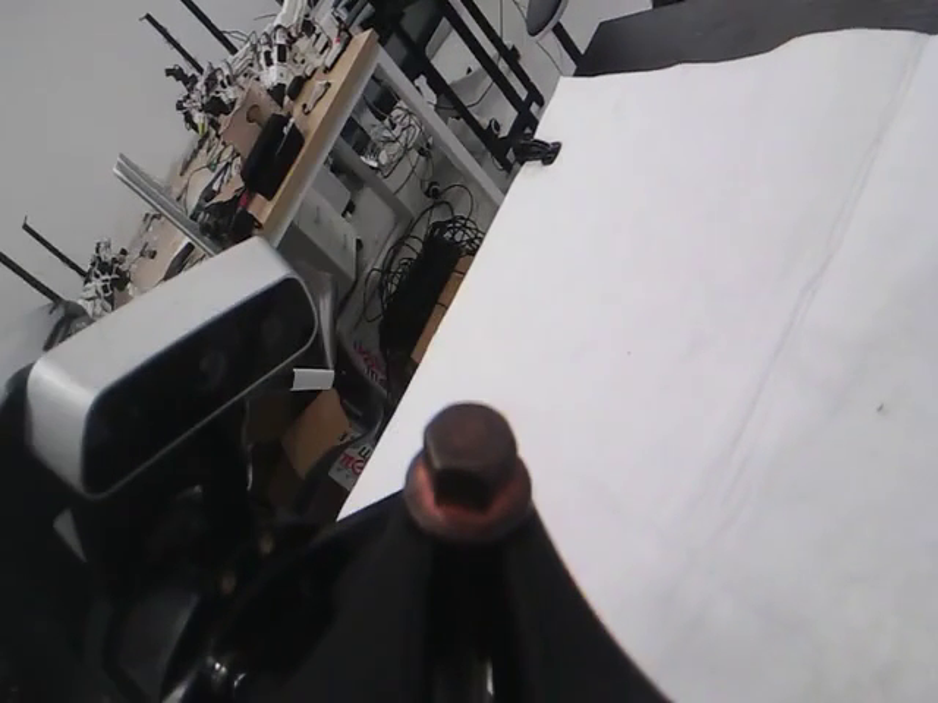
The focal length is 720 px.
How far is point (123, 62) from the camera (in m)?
2.503
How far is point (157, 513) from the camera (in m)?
0.188
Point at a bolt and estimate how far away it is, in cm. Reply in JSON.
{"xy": [471, 450], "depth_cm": 9.3}
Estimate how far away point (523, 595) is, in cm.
9.0
